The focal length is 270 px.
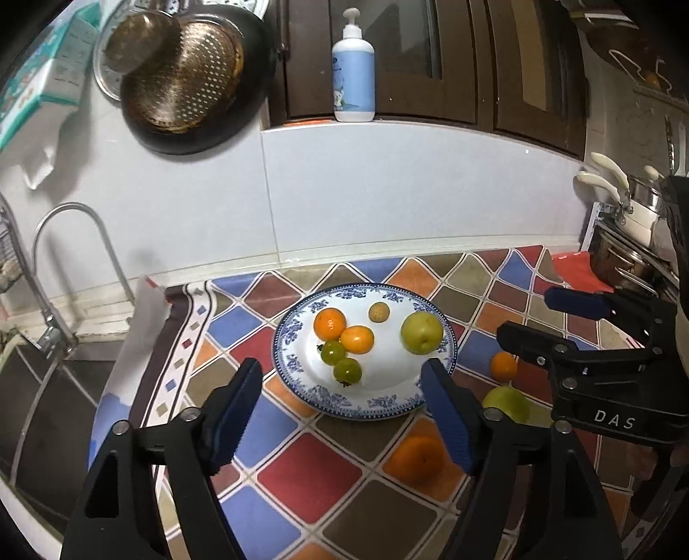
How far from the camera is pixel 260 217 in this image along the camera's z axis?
361 millimetres

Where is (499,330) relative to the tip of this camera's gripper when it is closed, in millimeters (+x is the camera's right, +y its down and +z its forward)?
(94, -13, 6)

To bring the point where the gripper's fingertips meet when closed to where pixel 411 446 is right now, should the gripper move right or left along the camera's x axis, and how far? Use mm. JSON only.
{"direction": "right", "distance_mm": 55}

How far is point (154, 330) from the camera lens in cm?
32.7

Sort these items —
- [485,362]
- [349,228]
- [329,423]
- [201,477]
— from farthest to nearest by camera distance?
[349,228]
[485,362]
[329,423]
[201,477]

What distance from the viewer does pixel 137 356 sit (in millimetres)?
280

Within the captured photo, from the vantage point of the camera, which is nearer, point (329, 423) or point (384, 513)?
point (384, 513)

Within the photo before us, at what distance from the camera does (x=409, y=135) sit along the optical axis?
0.320 meters

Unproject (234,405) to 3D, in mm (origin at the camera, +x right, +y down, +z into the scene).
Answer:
(-38, 40, 82)

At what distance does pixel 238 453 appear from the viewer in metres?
0.202

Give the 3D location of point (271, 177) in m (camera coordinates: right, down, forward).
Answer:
(-0.097, -0.158, 0.331)

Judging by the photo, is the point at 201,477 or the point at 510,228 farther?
the point at 510,228

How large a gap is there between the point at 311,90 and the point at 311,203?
18.9cm

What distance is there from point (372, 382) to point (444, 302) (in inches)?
7.24

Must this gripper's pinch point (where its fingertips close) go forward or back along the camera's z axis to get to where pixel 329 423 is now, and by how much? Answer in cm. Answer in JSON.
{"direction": "forward", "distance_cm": 10.1}

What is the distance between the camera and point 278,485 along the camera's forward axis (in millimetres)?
178

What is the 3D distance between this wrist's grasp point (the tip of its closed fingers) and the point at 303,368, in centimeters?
16.2

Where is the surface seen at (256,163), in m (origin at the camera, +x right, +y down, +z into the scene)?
(-0.115, -0.176, 0.315)

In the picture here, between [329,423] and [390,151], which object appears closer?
[329,423]

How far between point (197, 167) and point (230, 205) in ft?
0.257

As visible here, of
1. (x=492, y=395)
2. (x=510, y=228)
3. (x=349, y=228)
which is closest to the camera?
(x=492, y=395)

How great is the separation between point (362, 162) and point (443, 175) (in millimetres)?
131

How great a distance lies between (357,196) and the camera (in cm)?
36.6

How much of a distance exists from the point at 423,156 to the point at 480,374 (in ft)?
1.005

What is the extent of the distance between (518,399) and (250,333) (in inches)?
12.79

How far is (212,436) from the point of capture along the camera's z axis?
0.065 metres

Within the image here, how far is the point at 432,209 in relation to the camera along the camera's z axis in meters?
0.391
